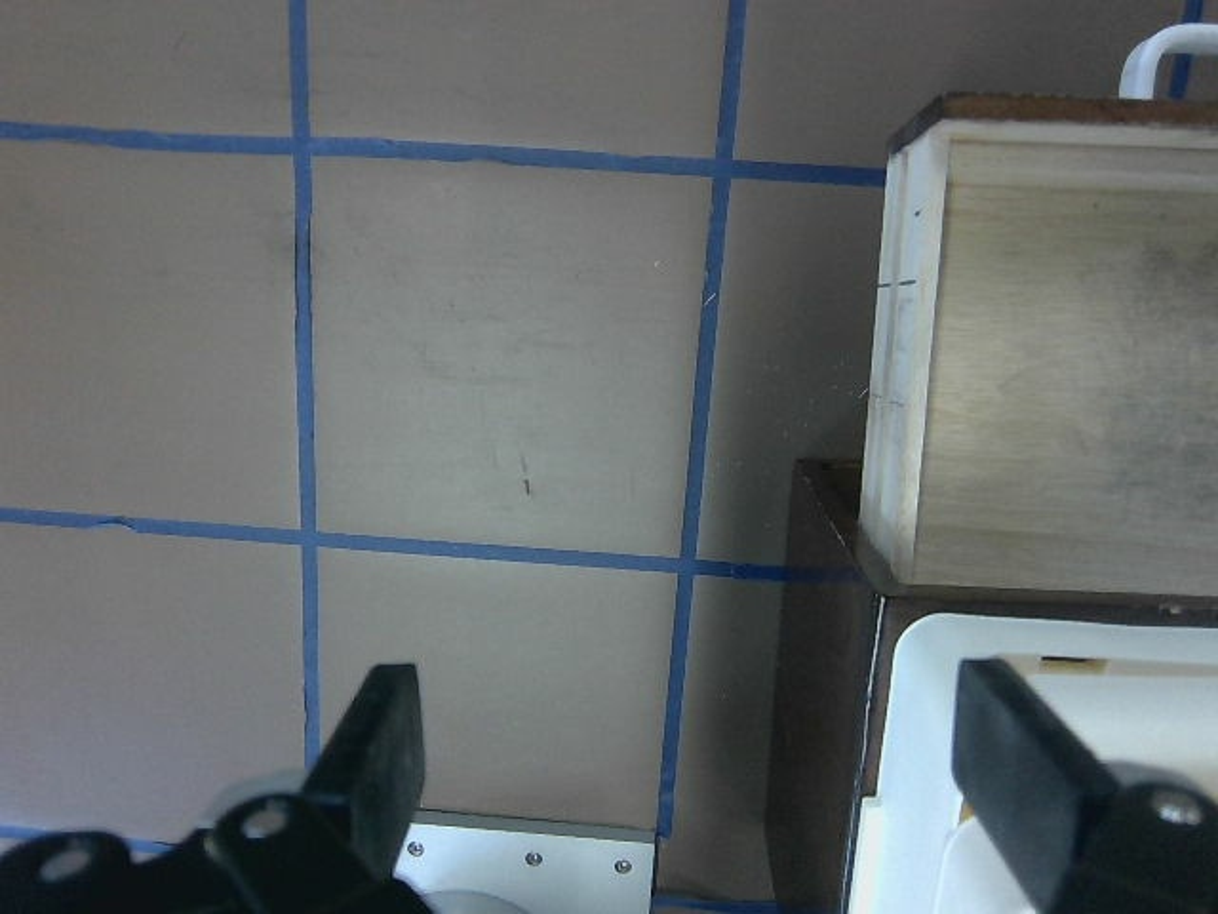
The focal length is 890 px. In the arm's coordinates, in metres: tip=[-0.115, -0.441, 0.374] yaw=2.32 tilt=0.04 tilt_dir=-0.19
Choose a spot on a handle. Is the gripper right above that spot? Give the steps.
Handle: at (1182, 39)
Where the gripper would land: (677, 375)
Error right in the picture ≈ 0.191 m
Error up in the picture ≈ 0.148 m
Picture right, in the arm's axes = (cos(yaw), sin(yaw)) = (cos(2.32), sin(2.32)) = (-0.681, 0.732)
Picture up, in the arm's axes = (-sin(yaw), cos(yaw)) = (-0.732, -0.681)
Move = error right × picture right + error up × picture up = 0.191 × (-0.681, 0.732) + 0.148 × (-0.732, -0.681) = (-0.238, 0.039) m
New position = tip + move = (-0.115, -0.441) + (-0.238, 0.039) = (-0.353, -0.402) m
Distance to move = √((-0.238)² + 0.039²) = 0.241 m
Lined up (within 0.02 m)? 0.241 ≥ 0.02, so no
